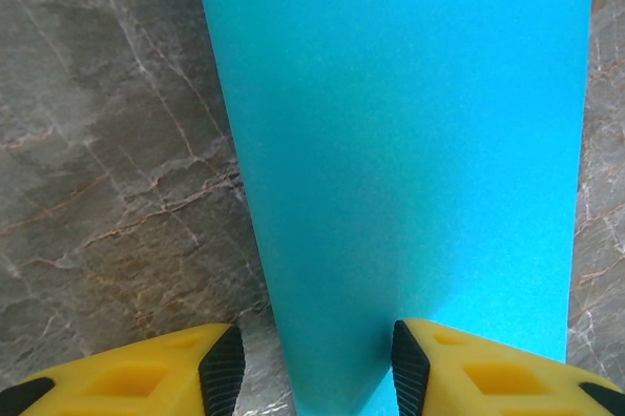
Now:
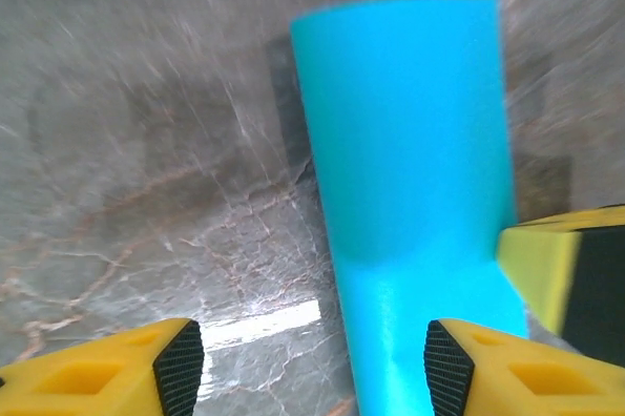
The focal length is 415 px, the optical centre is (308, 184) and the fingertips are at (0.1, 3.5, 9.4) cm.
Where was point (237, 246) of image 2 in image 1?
[143, 265]
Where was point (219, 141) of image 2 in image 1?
[93, 84]
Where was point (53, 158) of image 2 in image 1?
out of view
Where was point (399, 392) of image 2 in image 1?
out of view
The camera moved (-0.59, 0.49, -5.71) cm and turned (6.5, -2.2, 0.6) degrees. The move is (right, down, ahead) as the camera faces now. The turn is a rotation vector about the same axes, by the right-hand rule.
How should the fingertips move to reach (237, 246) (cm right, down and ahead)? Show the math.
Same point in image 1: (143, 265)
Lens distortion: small
Without the rotation = (143, 265) rotated by (-6.5, 2.2, -0.6) degrees = (158, 315)
Disparity in x = 158 - 237 = -79 px
Pixels from centre = 158 - 308 = -150 px
Depth = (focal length * move right - pixels from centre * move ahead) / disparity = (415 * (-0.59) - (-150) * (-5.71)) / (-79) = (-244.85 - 856.5) / (-79) = -1101.35 / (-79) = 13.9 cm
Right of the camera = (x - centre x) * depth / focal length = (237 - 308) * 13.9 / 415 = -2.4 cm
Down from the camera = (y - centre y) * depth / focal length = (246 - 184) * 13.9 / 415 = 2.1 cm
Offset = (right, down, depth) - fingertips = (-2.4, 2.1, 13.9) - (0.1, 3.5, 9.4) = (-2.5, -1.4, 4.5) cm
Would closing now pinch that exact spot? no
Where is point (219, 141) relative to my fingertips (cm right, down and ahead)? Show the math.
Same point in image 1: (93, 84)
Lens distortion: small
Without the rotation = (93, 84) rotated by (-6.5, 2.2, -0.6) degrees = (116, 136)
Disparity in x = 116 - 219 = -103 px
Pixels from centre = 116 - 308 = -192 px
Depth = (focal length * move right - pixels from centre * move ahead) / disparity = (415 * (-0.59) - (-192) * (-5.71)) / (-103) = (-244.85 - 1096.32) / (-103) = -1341.17 / (-103) = 13.0 cm
Right of the camera = (x - centre x) * depth / focal length = (219 - 308) * 13.0 / 415 = -2.8 cm
Down from the camera = (y - centre y) * depth / focal length = (141 - 184) * 13.0 / 415 = -1.3 cm
Offset = (right, down, depth) - fingertips = (-2.8, -1.3, 13.0) - (0.1, 3.5, 9.4) = (-2.9, -4.8, 3.6) cm
Would closing now pinch that exact spot? no
